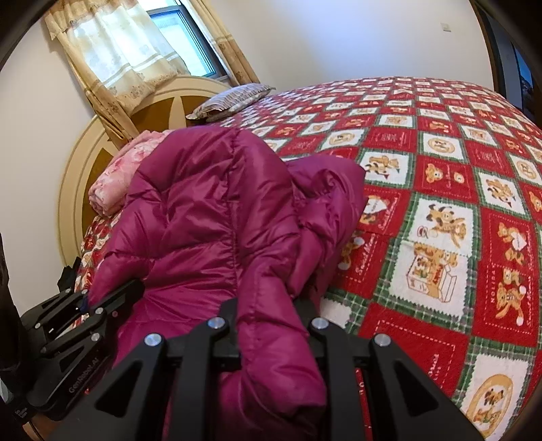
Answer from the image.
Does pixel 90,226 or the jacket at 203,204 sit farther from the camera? Pixel 90,226
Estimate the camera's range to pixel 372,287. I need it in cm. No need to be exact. 15 cm
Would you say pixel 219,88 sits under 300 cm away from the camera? Yes
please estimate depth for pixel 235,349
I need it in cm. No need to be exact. 7 cm
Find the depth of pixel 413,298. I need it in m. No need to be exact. 0.12 m
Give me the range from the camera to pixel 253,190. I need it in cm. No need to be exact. 12 cm
